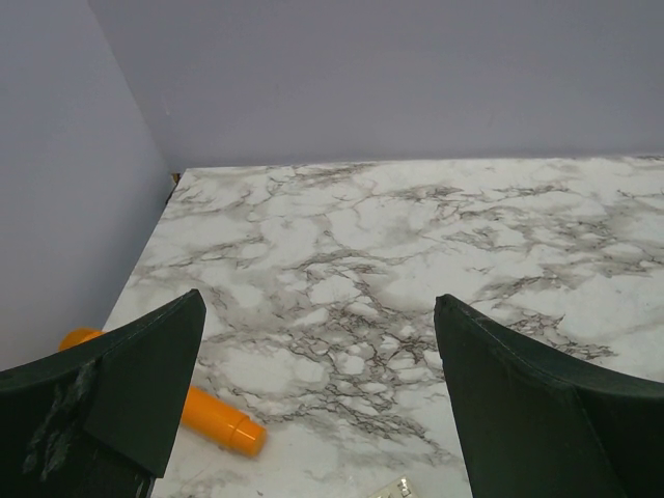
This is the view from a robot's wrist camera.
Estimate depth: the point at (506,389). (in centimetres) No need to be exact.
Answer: ~9 cm.
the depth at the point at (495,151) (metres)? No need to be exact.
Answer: ~0.62 m.
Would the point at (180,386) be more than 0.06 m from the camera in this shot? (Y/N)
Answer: Y.
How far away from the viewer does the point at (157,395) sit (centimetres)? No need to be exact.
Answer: ~11 cm.
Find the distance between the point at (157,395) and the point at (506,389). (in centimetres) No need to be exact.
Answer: ~9 cm.
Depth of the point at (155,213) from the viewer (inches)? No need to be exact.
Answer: ~25 in.
